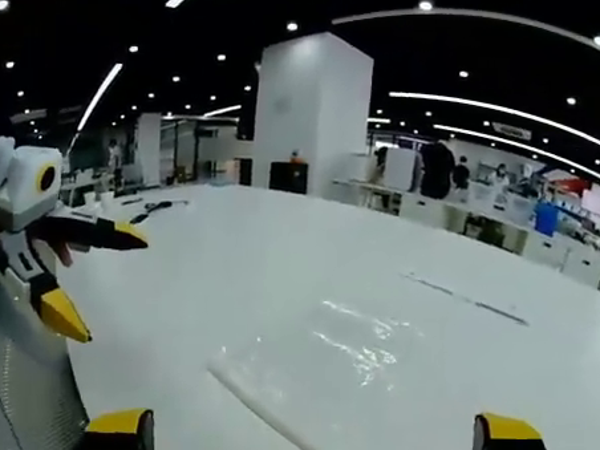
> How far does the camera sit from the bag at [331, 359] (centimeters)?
29.6 centimeters.
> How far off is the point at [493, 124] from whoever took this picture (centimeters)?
491.0 centimeters.
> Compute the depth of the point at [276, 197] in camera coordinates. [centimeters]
140.7 centimeters.
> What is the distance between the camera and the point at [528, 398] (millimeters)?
205 millimeters.
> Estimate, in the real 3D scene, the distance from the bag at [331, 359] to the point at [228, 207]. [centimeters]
89.4 centimeters.
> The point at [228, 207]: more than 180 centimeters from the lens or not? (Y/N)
N.
